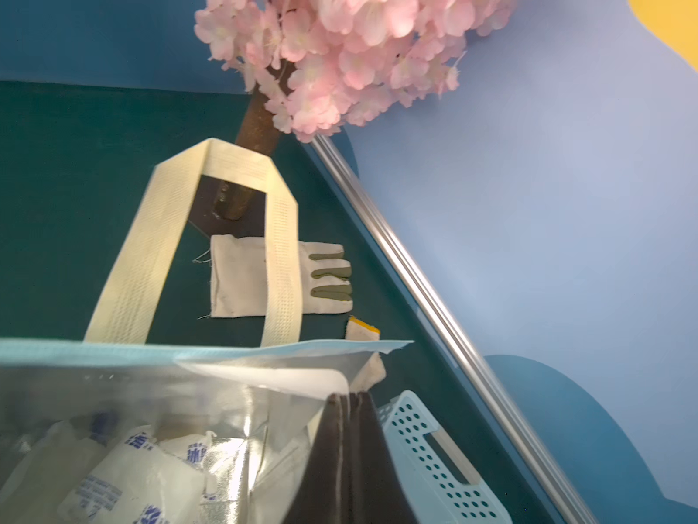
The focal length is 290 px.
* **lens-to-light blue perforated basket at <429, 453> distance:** 453 millimeters
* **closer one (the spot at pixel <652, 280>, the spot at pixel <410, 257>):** the spot at pixel <652, 280>
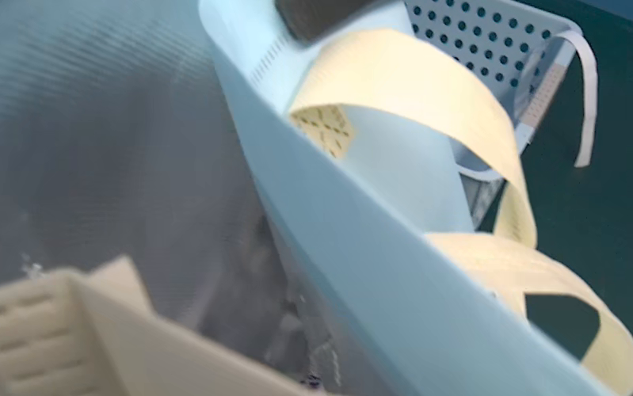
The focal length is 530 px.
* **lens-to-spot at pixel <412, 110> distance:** 146 millimeters
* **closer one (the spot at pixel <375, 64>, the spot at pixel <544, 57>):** the spot at pixel <375, 64>
